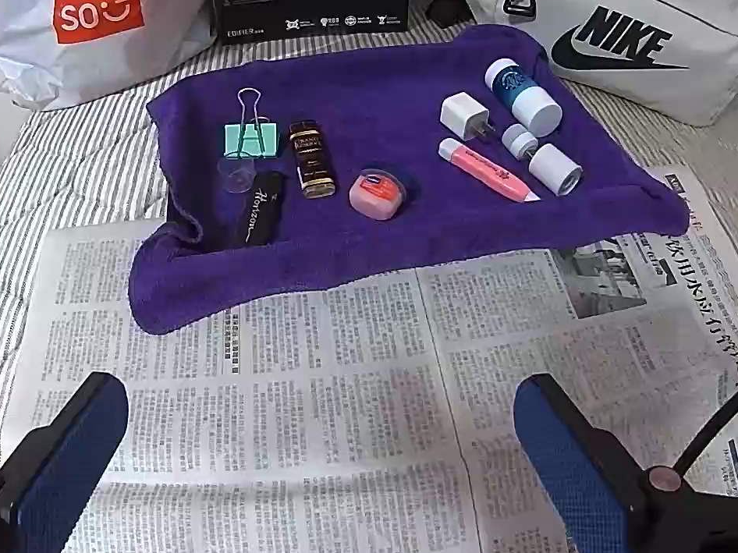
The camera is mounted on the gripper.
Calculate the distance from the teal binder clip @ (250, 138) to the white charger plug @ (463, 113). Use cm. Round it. 17
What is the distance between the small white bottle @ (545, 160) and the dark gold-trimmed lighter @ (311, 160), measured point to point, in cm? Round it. 17
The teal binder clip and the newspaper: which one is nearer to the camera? newspaper
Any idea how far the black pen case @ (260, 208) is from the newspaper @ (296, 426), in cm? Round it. 15
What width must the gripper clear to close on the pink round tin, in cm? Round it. 4
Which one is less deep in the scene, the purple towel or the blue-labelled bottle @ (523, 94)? purple towel
